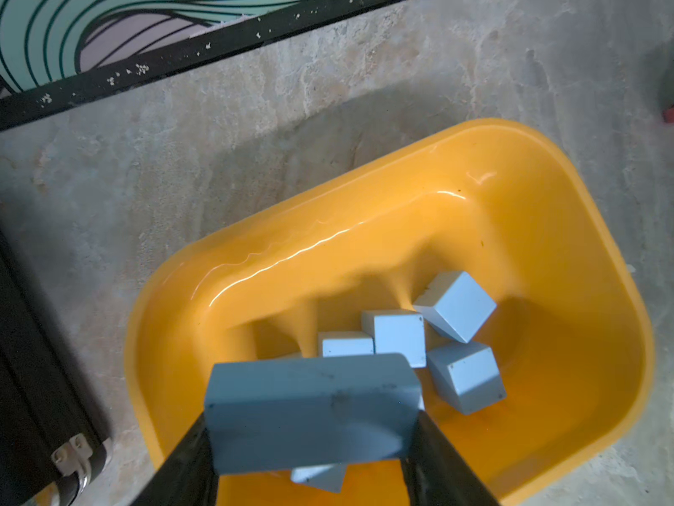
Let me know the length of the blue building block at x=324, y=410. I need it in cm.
6.0
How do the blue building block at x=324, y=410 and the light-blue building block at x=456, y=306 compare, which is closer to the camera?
blue building block
